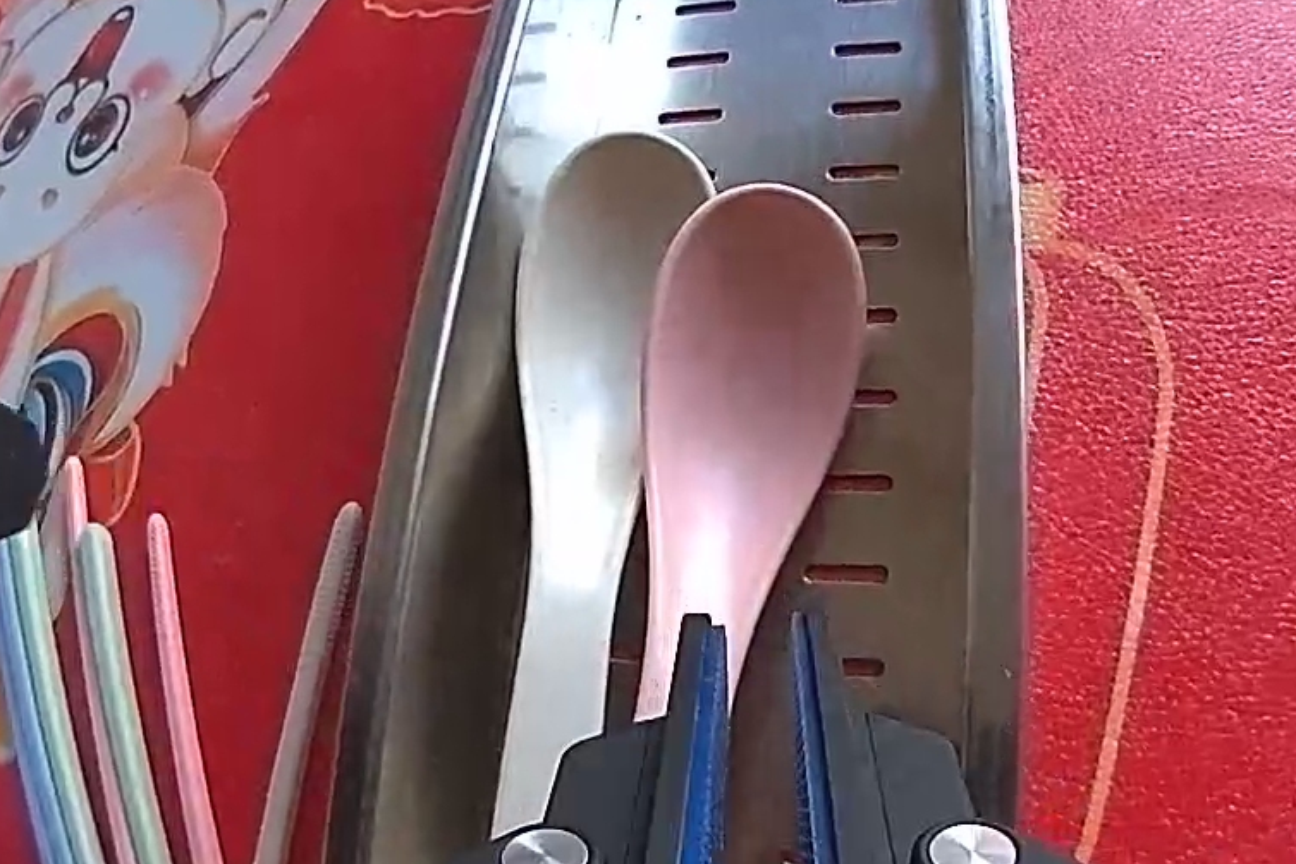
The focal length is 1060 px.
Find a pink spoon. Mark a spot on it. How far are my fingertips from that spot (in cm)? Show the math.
Where the fingertips would meet: pixel (755, 694), depth ≈ 12.9 cm
Pink spoon: pixel (751, 352), depth ≈ 17.9 cm
Forward = object depth - fingertip depth = 17.9 - 12.9 = 5.0 cm
Right of the fingertips ≈ 0.0 cm
Down from the fingertips ≈ -4.5 cm
Straight-line distance = sqrt(forward^2 + right^2 + down^2) = sqrt(5.0^2 + 0.0^2 + (-4.5)^2) = 6.7 cm
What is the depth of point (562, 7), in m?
0.204
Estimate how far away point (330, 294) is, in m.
0.227
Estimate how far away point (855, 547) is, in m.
0.178
